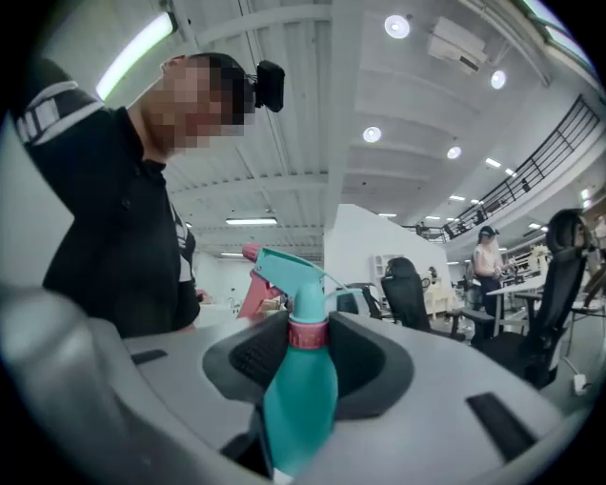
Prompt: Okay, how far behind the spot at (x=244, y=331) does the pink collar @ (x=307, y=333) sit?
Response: 0.025 m

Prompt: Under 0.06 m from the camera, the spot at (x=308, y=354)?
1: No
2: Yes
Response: 1

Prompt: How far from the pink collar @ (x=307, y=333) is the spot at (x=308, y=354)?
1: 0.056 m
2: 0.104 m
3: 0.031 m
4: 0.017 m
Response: 4

